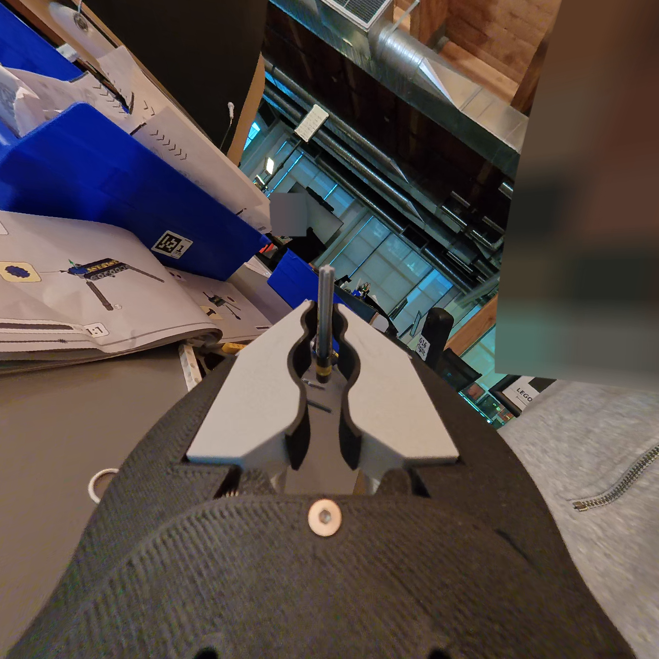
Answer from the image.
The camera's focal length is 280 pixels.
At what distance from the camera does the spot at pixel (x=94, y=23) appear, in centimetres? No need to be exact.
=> In camera coordinates, the spot at pixel (x=94, y=23) has a depth of 29 centimetres.
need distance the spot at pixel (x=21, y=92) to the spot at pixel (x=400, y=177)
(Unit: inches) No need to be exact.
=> The straight-line distance between the spot at pixel (x=21, y=92) and the spot at pixel (x=400, y=177) is 216 inches.
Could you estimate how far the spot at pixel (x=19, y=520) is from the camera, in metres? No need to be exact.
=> The estimated depth of the spot at pixel (x=19, y=520) from the camera is 0.09 metres.
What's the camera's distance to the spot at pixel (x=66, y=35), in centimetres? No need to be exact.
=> The spot at pixel (x=66, y=35) appears at a camera distance of 28 centimetres.
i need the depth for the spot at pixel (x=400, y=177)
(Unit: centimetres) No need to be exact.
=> The range from the camera to the spot at pixel (x=400, y=177) is 484 centimetres.
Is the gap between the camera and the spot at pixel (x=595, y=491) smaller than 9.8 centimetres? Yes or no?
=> no
